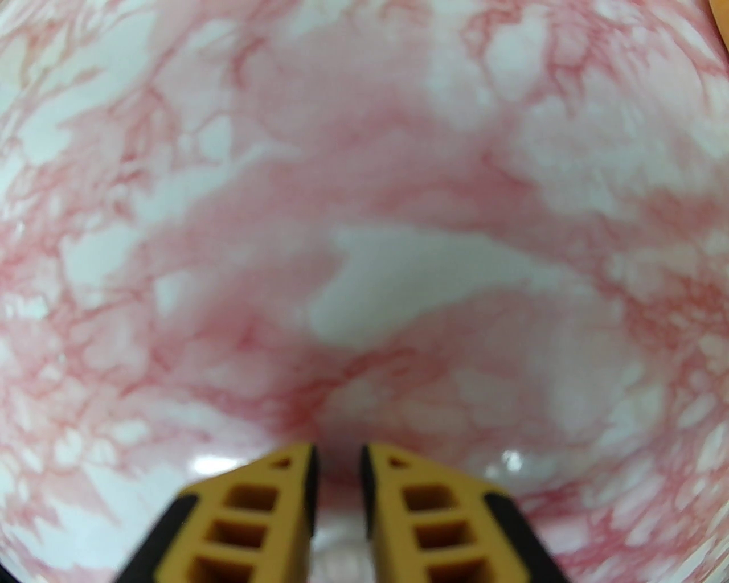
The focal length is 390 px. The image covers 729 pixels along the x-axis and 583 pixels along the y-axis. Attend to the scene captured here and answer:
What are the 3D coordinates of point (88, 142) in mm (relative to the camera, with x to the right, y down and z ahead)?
(-93, -48, 108)

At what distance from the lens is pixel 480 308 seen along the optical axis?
0.292ft

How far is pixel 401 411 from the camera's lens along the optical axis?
3.61 inches

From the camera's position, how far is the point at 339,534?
94 millimetres

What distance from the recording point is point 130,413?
0.341 feet

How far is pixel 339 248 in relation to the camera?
0.09m

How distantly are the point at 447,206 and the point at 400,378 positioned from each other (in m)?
0.04

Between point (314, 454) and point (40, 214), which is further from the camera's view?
point (40, 214)

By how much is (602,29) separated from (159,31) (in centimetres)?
15.8

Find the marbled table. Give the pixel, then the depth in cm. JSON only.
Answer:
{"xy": [365, 274], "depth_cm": 9.3}

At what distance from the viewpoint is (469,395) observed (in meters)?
0.09

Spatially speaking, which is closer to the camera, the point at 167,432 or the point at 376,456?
the point at 376,456

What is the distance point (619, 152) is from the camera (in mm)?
83

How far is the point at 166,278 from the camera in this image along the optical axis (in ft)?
0.33

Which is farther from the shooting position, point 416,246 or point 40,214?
point 40,214

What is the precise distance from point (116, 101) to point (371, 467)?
0.458 ft

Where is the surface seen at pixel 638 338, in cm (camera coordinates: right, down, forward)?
(8.5, 1.8, 8.2)

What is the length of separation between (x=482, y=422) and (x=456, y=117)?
80 millimetres
